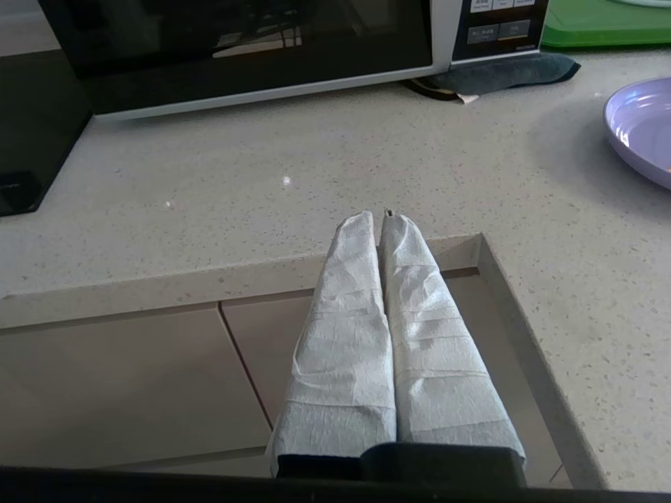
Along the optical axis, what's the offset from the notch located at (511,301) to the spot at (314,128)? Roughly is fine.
0.16 m

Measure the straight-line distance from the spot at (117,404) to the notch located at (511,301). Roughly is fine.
0.38 m

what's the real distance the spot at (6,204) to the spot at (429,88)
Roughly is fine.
0.44 m

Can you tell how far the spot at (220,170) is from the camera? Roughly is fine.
0.43 m

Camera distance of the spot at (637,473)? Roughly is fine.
0.22 m

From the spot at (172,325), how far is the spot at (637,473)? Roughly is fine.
0.32 m

